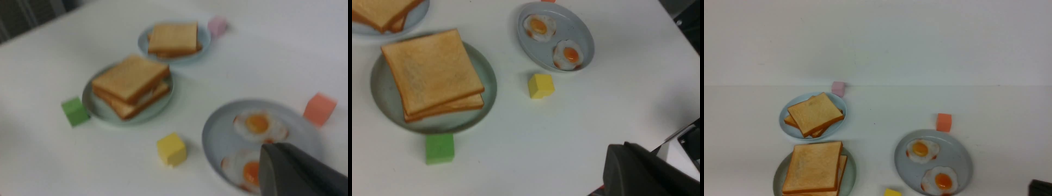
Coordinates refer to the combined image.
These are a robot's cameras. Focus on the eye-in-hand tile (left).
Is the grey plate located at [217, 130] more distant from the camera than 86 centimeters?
no

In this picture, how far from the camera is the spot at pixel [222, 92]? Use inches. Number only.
20.0

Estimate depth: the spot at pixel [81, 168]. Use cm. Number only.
40.1

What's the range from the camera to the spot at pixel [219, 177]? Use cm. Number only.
37.0

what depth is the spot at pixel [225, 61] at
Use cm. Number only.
58.3

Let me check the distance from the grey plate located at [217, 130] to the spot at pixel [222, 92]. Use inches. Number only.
4.2

